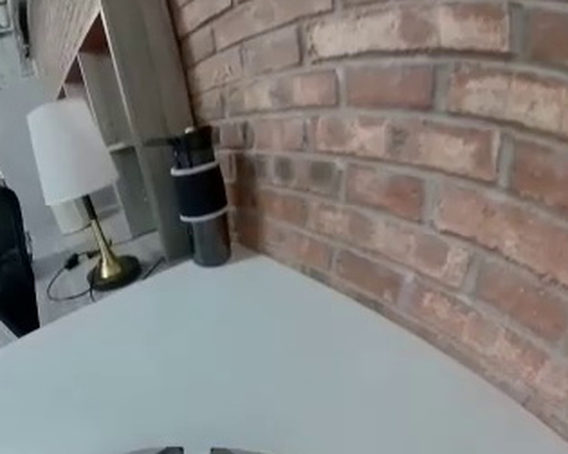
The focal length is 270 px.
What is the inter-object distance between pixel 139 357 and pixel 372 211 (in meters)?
0.355

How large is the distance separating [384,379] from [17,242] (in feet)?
3.015

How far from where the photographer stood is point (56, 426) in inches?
6.98

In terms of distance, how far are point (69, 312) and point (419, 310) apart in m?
0.578

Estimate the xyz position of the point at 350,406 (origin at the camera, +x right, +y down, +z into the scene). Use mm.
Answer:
(80, 175, 249)

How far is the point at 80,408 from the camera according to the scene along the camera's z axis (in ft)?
0.677

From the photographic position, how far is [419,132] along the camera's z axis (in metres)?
0.296

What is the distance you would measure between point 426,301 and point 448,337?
0.051 m

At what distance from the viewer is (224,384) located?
26.5 centimetres

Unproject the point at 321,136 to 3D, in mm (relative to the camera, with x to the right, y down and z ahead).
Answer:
(51, -119, 385)

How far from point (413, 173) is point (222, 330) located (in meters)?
0.299

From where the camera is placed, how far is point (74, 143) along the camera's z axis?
1.294 feet

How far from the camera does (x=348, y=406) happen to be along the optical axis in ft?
0.818

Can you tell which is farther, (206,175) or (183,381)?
(206,175)

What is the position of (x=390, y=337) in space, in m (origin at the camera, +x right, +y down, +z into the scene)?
(0.145, 0.134, 0.345)

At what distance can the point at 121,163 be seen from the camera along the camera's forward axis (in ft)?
2.175

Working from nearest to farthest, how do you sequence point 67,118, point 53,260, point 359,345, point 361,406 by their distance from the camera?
point 361,406
point 359,345
point 67,118
point 53,260

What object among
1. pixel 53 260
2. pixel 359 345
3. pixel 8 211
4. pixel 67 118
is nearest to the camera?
pixel 359 345

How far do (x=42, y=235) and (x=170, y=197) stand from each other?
834mm

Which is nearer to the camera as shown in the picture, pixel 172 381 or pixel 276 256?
pixel 172 381

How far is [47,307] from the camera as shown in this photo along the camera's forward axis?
0.410m

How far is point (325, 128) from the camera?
377 mm

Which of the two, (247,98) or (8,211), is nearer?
(247,98)
